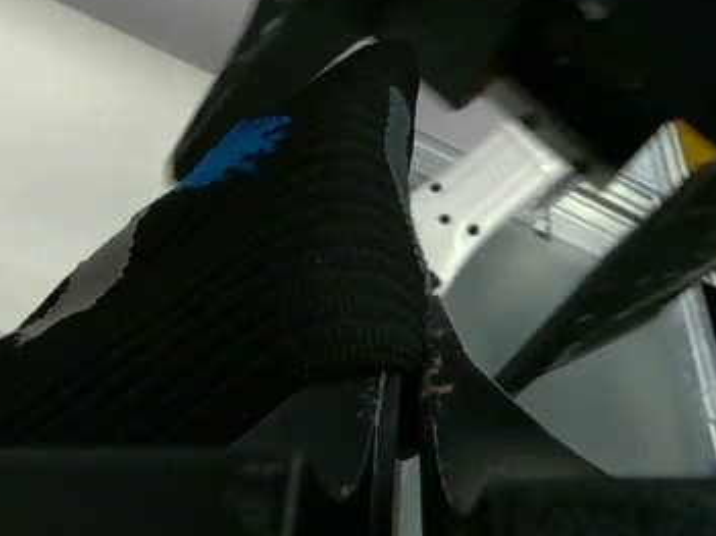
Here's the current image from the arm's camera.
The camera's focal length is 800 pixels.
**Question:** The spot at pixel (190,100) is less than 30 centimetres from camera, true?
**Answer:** no

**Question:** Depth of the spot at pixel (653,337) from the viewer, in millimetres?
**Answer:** 821 millimetres

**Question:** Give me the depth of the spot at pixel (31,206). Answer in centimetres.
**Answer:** 57 centimetres

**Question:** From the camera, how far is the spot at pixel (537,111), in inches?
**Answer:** 8 inches

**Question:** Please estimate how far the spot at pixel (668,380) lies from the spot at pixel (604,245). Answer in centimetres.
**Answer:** 18 centimetres

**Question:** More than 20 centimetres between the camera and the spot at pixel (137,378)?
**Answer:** no

